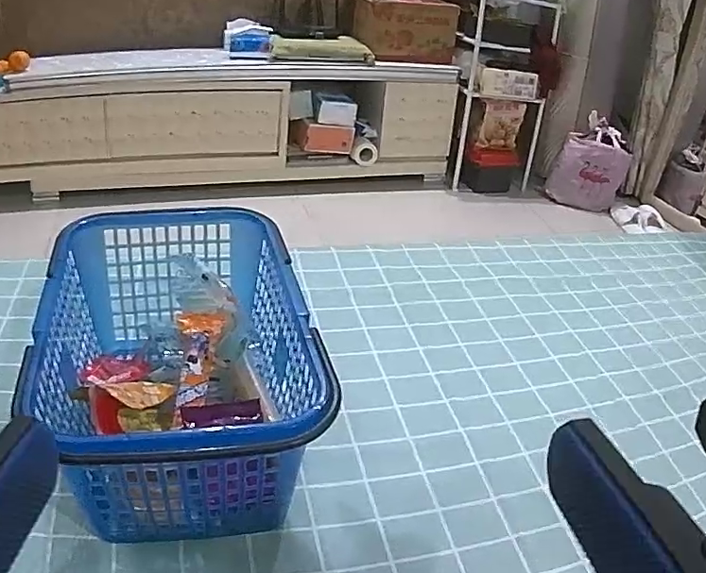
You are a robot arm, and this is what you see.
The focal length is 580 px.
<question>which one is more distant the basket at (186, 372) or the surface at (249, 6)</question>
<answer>Of the pair the basket at (186, 372) and the surface at (249, 6), the one farther out is the surface at (249, 6).</answer>
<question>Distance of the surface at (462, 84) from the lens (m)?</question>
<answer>From where the picture was taken, the surface at (462, 84) is about 1.861 m away.</answer>
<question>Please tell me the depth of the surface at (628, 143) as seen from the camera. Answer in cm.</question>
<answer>From the viewpoint of this photo, the surface at (628, 143) is 204.2 cm away.</answer>
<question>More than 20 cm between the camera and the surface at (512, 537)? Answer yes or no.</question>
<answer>yes</answer>
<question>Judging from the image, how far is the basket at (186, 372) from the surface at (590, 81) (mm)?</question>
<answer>Taking depth into account, the basket at (186, 372) and the surface at (590, 81) are 1992 mm apart.</answer>
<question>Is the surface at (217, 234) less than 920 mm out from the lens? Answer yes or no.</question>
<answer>yes</answer>
